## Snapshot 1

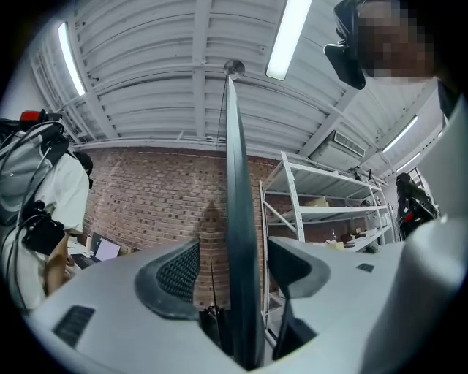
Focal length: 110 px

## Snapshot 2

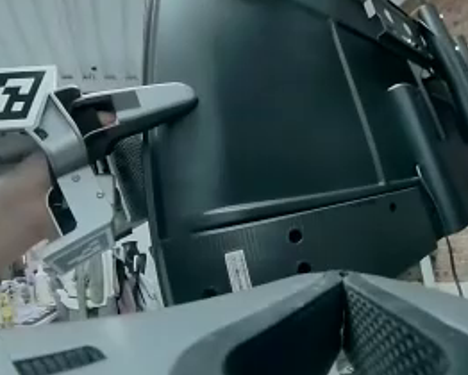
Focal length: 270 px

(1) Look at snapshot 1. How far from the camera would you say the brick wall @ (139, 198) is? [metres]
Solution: 1.18
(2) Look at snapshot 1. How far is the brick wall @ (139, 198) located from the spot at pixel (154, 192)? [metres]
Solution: 0.22
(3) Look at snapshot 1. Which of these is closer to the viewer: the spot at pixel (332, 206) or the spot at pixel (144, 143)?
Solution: spot at pixel (332, 206)
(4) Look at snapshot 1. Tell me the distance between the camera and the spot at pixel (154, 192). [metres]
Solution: 1.26
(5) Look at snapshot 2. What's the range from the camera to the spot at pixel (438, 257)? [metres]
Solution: 1.53
